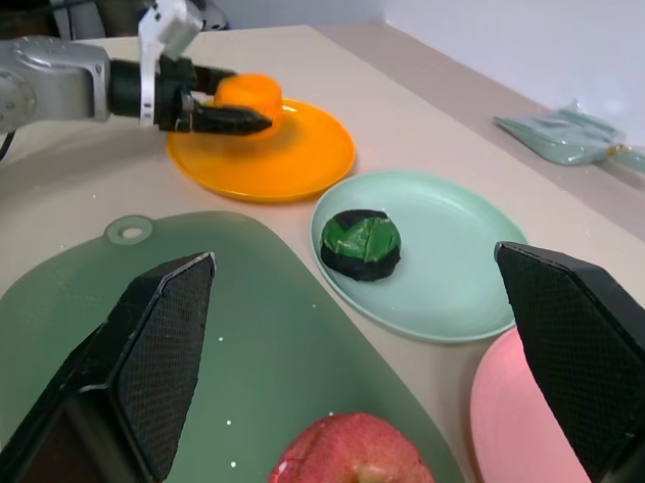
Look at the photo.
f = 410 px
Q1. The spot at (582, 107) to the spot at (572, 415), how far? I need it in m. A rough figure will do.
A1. 0.66

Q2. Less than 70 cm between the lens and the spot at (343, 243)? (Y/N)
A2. Y

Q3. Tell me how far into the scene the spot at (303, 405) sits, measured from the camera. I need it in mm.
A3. 251

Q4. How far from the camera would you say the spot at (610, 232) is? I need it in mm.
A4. 428

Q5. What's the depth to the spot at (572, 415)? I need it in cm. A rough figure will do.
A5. 7

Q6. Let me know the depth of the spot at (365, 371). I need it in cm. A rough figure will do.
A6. 27

